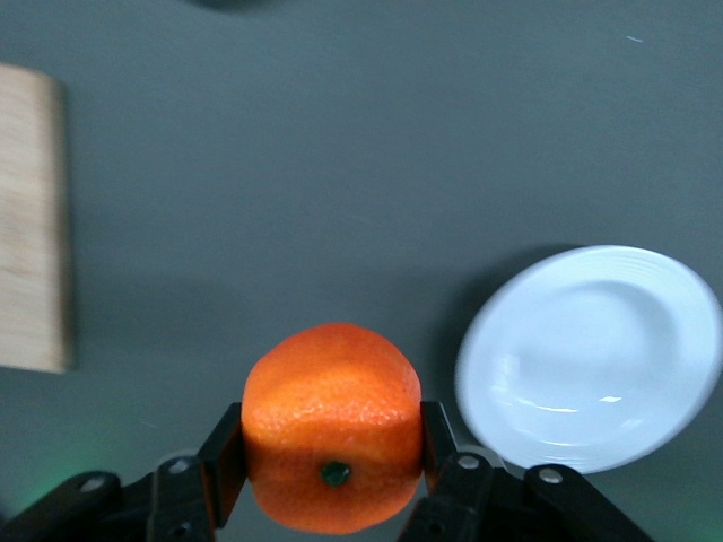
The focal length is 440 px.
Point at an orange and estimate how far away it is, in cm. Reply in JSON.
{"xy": [332, 417], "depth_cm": 12.7}
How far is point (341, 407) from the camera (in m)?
0.13
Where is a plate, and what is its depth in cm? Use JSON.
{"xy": [589, 361], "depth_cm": 39.1}
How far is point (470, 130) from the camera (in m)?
0.33
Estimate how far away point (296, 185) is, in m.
0.34
